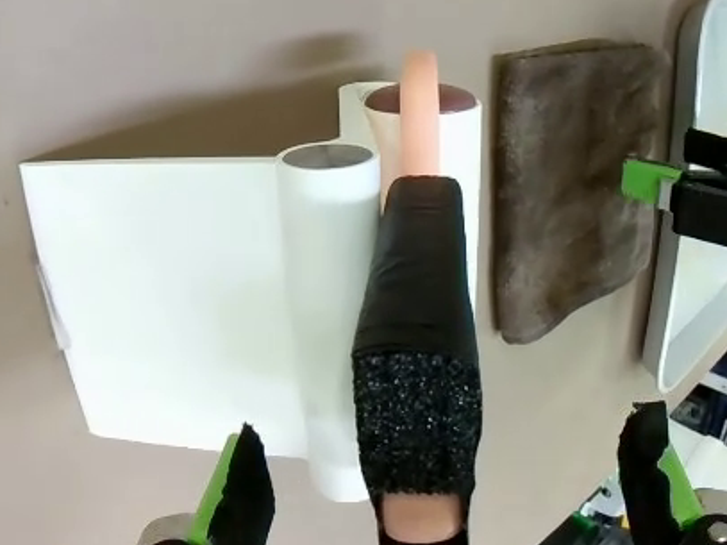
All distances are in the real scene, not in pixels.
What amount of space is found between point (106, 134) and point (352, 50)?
0.104 m

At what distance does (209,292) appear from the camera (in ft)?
0.607

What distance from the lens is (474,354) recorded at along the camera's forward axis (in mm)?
108

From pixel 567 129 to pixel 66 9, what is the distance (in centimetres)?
26.9

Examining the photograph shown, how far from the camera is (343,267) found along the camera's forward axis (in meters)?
0.160

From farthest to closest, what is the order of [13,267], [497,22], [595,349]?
[595,349]
[497,22]
[13,267]

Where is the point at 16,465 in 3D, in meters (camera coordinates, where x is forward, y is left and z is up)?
(0.208, 0.127, -0.072)

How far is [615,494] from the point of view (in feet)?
2.945

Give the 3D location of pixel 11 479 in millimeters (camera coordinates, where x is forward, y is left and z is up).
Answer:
(209, 130, -79)

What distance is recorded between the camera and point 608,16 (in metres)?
0.356

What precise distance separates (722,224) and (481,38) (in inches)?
6.25

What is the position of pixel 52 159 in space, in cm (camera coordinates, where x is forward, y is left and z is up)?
(18.6, 9.8, 3.4)

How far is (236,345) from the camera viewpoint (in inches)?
7.53

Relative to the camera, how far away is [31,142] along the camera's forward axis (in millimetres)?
180

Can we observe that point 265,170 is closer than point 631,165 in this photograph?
Yes

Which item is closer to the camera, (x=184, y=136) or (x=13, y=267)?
(x=13, y=267)

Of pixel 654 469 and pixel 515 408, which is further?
pixel 515 408

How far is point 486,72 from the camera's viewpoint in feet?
0.990

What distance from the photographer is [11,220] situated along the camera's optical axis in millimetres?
183

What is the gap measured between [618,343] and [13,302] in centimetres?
45.5

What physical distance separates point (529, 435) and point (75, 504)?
12.78 inches

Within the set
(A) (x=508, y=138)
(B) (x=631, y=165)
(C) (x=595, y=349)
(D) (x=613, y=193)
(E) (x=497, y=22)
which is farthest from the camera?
(C) (x=595, y=349)

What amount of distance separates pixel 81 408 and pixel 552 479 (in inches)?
16.14
